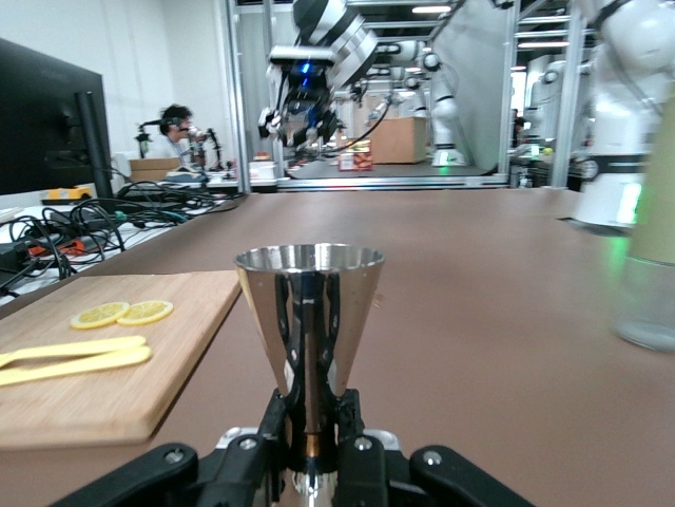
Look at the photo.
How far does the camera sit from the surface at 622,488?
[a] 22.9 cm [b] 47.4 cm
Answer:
[a] 22.9 cm
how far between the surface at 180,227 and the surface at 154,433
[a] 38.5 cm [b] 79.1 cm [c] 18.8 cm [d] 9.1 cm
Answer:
[b] 79.1 cm
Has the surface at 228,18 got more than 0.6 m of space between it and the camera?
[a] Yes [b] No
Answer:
[a] Yes
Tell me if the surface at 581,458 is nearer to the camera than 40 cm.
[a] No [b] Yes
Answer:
[b] Yes
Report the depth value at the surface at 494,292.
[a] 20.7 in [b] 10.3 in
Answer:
[a] 20.7 in
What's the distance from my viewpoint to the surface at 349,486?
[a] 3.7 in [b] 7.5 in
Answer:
[a] 3.7 in
